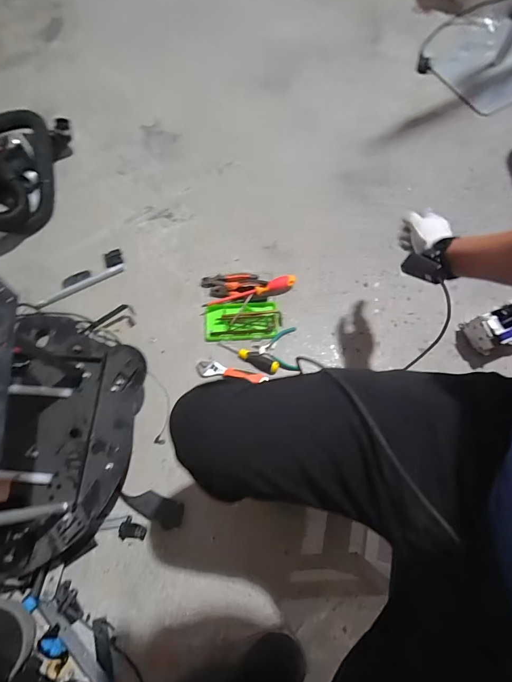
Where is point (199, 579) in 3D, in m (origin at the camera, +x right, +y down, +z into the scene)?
(-0.122, 0.510, 0.724)

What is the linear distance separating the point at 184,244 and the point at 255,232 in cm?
21.2

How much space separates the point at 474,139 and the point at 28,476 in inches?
61.34

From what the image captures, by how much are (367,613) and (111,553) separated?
0.550m

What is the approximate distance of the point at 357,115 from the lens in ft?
3.694

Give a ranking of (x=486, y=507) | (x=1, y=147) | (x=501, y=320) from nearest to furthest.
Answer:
(x=486, y=507) < (x=501, y=320) < (x=1, y=147)

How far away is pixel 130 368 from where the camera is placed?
781mm

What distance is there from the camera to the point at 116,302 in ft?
3.075

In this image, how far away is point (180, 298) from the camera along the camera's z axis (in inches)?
37.97

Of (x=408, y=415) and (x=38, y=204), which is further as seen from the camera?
(x=38, y=204)

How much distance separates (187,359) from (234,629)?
0.599 meters

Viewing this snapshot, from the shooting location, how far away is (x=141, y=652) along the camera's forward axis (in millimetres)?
677

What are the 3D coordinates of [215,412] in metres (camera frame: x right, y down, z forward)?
(-0.046, 0.079, 0.385)

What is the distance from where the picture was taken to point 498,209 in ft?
3.565

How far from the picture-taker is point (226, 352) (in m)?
0.911

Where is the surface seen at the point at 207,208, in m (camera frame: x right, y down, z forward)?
(-0.145, -0.392, 1.061)

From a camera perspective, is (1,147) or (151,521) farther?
(1,147)

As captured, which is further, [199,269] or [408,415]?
[199,269]

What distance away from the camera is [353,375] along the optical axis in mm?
444

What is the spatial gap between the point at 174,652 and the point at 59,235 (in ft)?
3.547

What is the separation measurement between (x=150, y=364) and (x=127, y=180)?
62.1 centimetres

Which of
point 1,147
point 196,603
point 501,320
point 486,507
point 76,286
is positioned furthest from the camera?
point 1,147

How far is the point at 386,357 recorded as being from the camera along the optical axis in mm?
902
